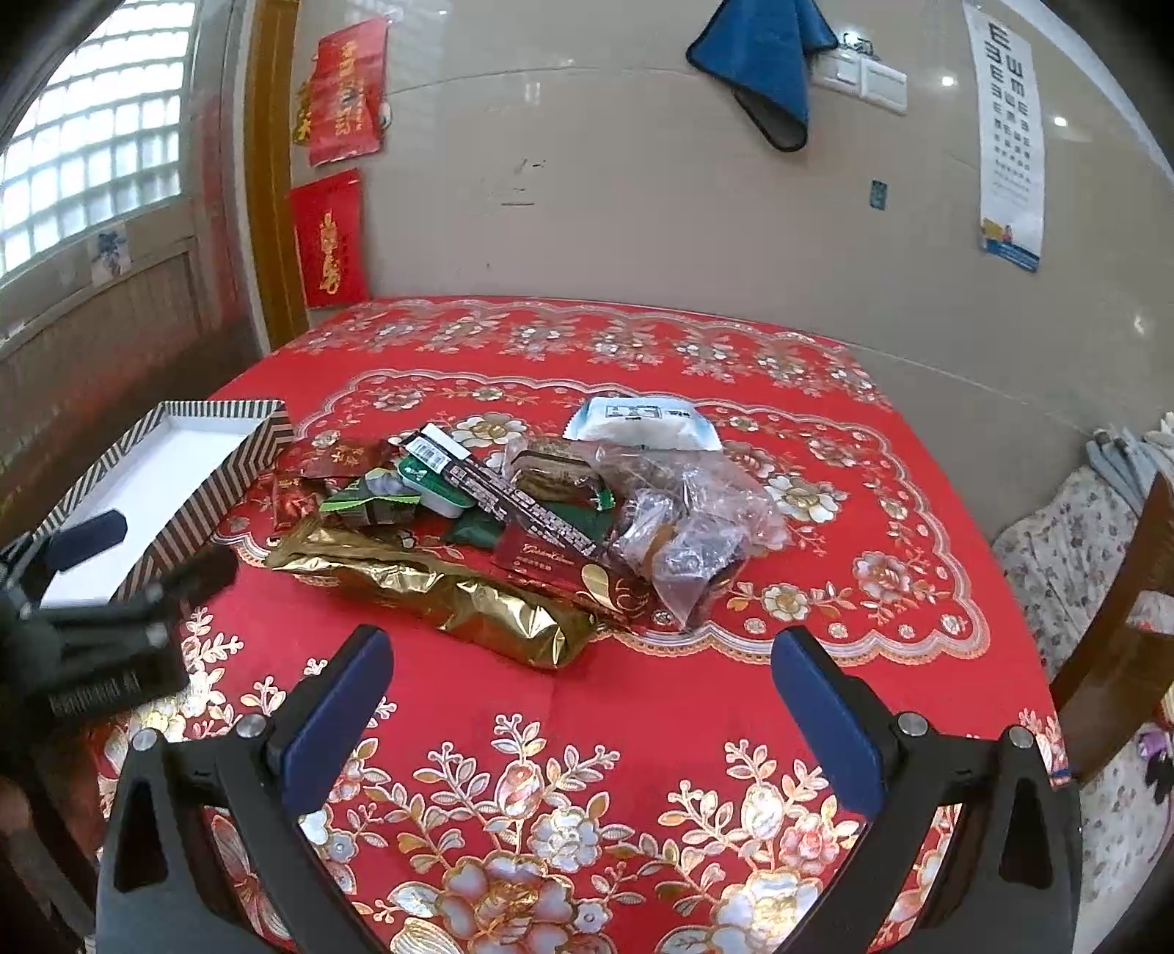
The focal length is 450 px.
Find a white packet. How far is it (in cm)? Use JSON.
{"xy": [639, 421], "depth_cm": 25.6}
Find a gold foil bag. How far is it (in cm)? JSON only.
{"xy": [448, 595], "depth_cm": 20.4}
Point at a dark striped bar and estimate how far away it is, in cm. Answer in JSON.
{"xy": [514, 498], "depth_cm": 25.2}
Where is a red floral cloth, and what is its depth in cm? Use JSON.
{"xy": [588, 734], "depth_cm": 17.6}
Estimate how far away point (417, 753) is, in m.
0.162
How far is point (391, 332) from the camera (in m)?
0.545
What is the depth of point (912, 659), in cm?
19.6
